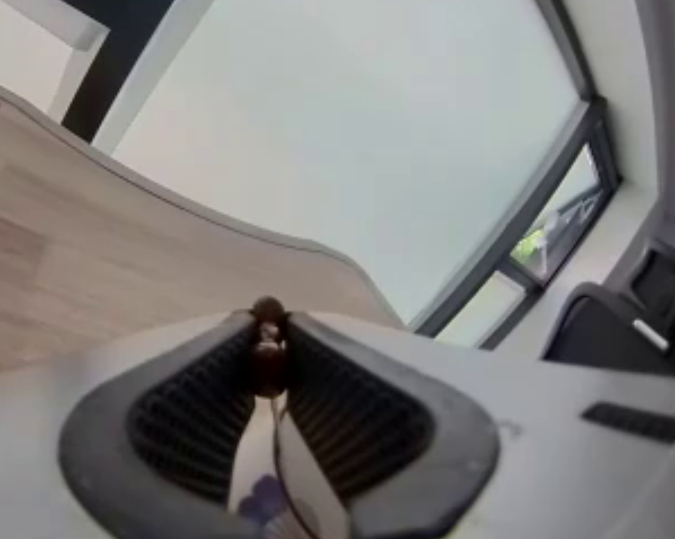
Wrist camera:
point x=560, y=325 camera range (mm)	915
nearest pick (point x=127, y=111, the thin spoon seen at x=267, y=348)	thin spoon seen at x=267, y=348
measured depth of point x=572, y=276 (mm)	2115
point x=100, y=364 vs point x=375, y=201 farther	point x=375, y=201
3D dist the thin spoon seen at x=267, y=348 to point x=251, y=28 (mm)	771
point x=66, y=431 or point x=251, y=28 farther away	point x=251, y=28
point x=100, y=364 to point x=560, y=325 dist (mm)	1077
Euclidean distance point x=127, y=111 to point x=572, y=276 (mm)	2509
